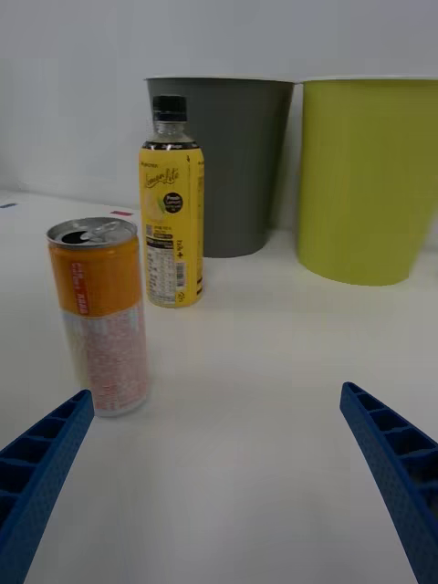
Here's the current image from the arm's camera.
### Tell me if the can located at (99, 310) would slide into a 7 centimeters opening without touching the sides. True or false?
True.

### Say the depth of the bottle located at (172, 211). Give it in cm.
33.9 centimeters.

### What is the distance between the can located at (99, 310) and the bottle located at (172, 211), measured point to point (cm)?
15.7 centimeters.

